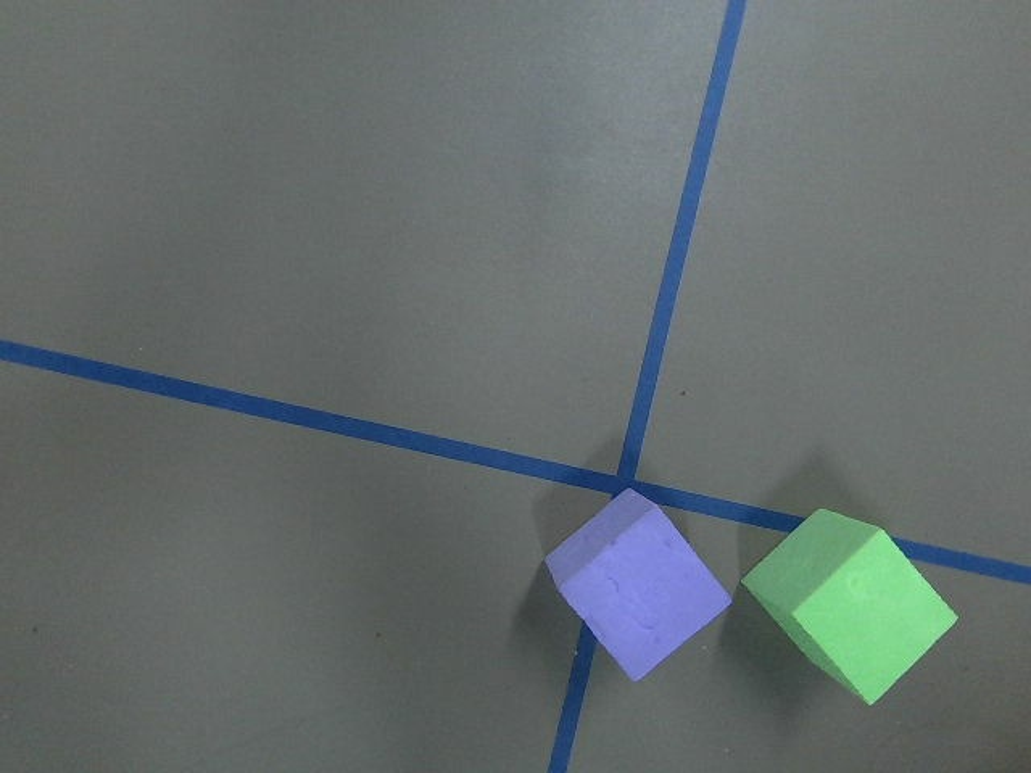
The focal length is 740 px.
1. Does the purple cube measure wider than 1 inch across? Write 1 for yes and 0 for no.
1
2. Camera distance of the purple cube? Roughly is fine.
14 inches.
